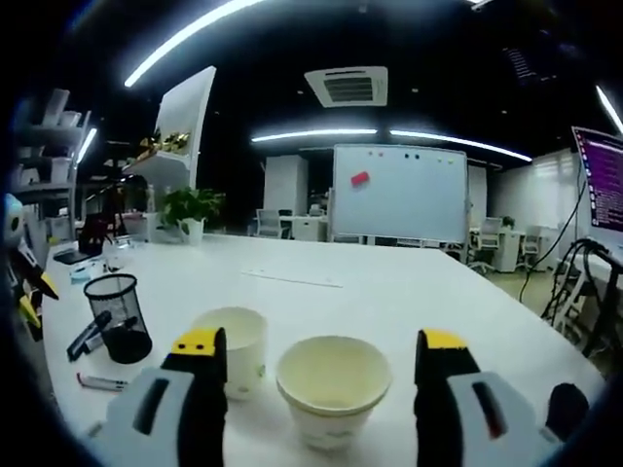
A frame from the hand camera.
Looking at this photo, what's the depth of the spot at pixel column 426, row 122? Approx. 2.999 m.
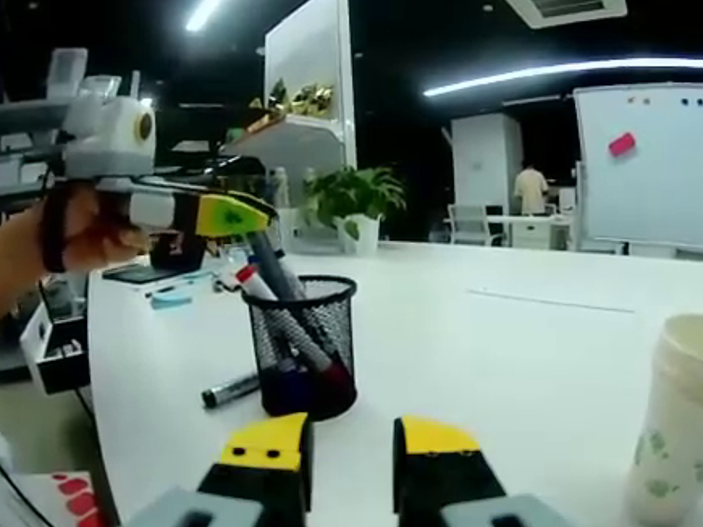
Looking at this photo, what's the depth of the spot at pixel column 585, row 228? Approx. 1.084 m.
